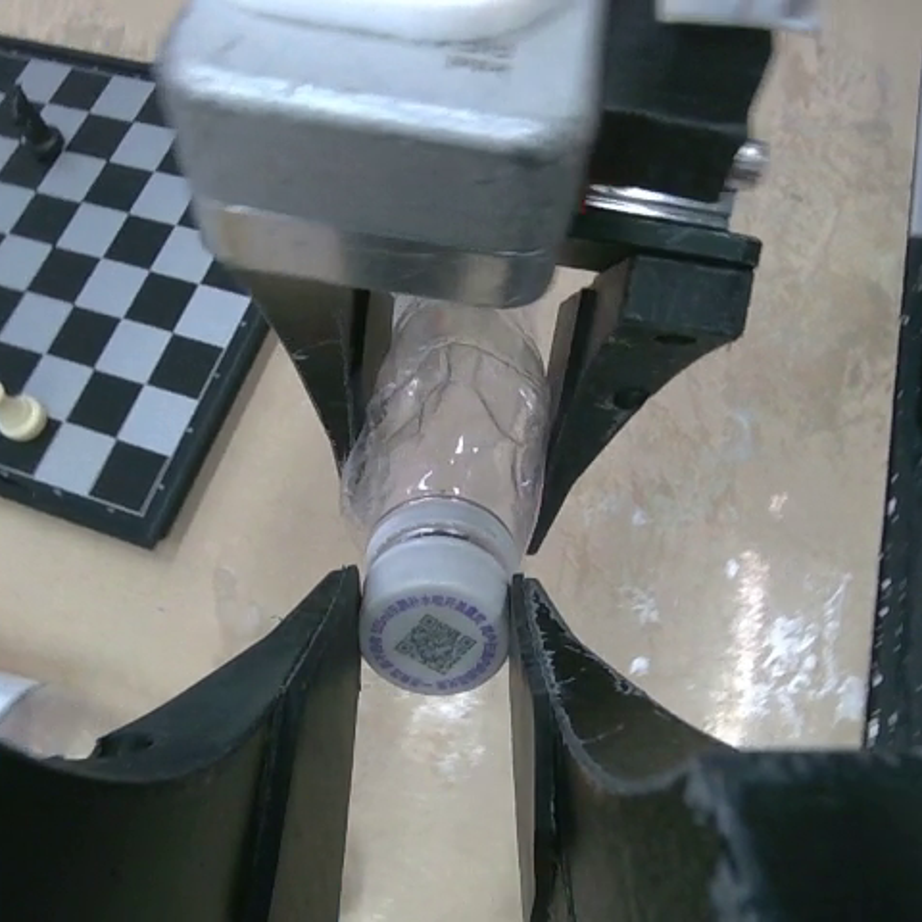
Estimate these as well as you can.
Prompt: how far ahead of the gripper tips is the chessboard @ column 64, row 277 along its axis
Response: 12.5 inches

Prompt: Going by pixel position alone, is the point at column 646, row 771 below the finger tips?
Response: yes

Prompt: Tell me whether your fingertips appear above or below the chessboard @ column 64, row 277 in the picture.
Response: below

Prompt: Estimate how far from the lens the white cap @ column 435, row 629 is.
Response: 5.4 inches

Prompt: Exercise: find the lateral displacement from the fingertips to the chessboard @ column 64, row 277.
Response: left: 9.7 inches

